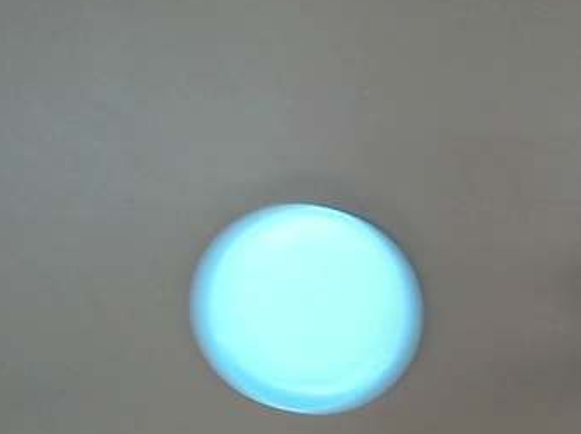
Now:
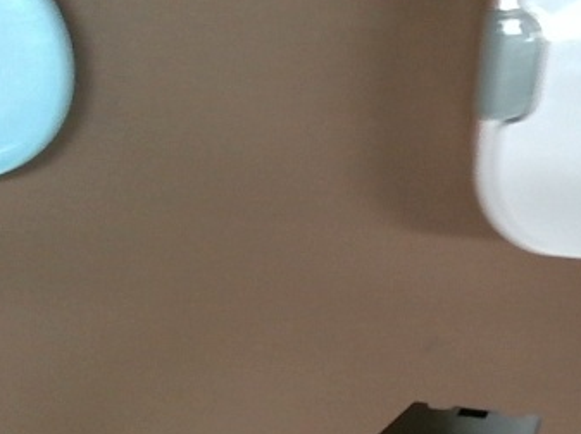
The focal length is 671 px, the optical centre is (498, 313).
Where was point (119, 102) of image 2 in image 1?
[446, 332]
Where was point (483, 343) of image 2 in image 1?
out of view
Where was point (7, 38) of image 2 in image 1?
[370, 297]
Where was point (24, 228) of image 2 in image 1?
out of view
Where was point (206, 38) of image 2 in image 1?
[511, 273]
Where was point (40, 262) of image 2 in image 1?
out of view
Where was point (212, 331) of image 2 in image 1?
out of view
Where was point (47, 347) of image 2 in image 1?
out of view
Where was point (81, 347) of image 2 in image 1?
out of view
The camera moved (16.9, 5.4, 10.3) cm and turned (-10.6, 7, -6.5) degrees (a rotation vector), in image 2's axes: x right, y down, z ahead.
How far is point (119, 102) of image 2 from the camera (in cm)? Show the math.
In image 1: (446, 332)
Lens distortion: small
Without the rotation = (446, 332) rotated by (10.6, -7, 6.5) degrees = (366, 195)
Shift in x = 366 - 119 = 247 px
Pixels from centre = 366 - 498 = -132 px
Depth = (focal length · move right - pixels from centre · move ahead) / shift = (671 · 16.9 - (-132) · 10.3) / 247 = (11339.9 - (-1359.6)) / 247 = 12699.5 / 247 = 51.4 cm
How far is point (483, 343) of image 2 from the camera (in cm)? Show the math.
In image 1: out of view, so can't triangulate
Estimated depth ≈ 64.8 cm
